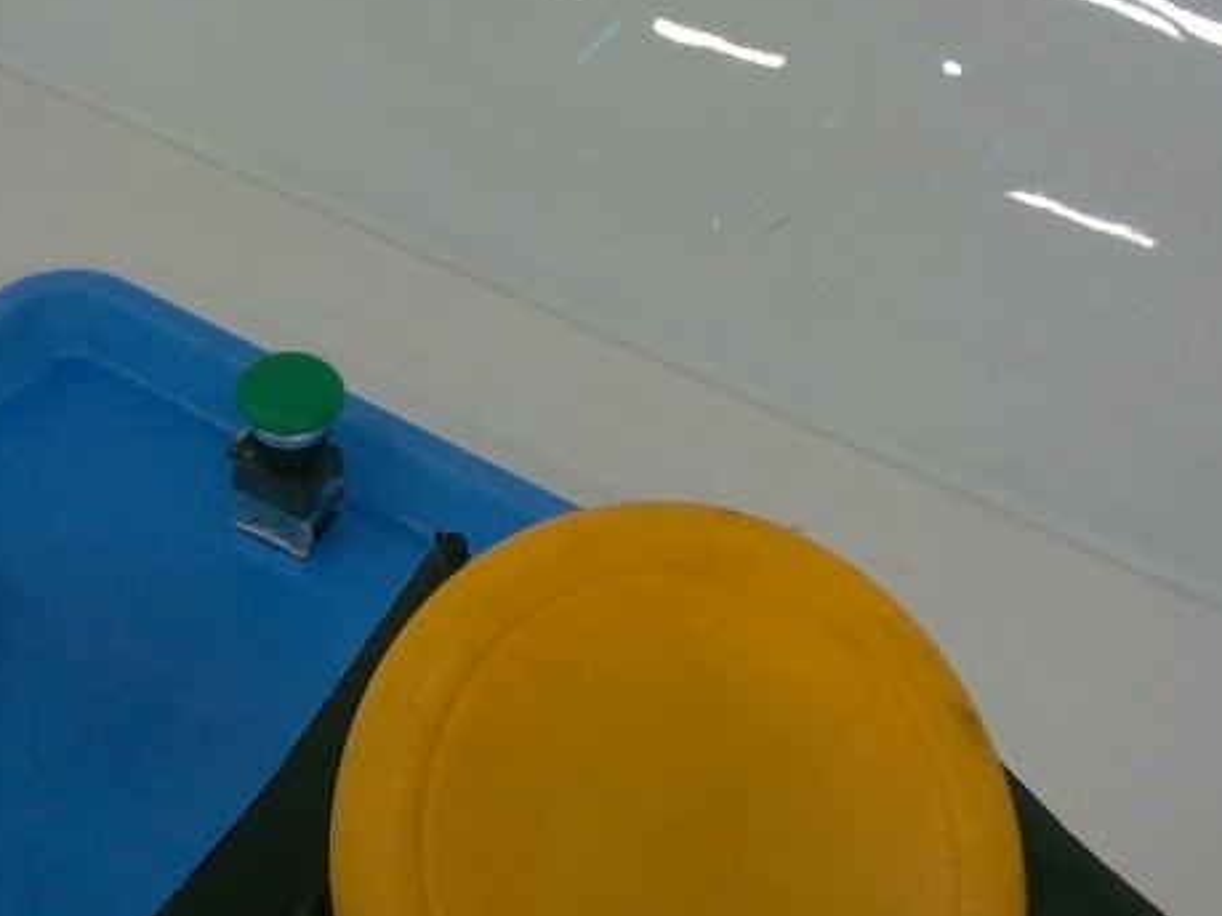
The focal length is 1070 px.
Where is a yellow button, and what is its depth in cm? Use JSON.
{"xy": [680, 749], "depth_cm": 6.3}
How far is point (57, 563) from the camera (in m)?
0.396
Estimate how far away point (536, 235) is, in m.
0.567
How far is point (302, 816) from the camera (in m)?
0.065
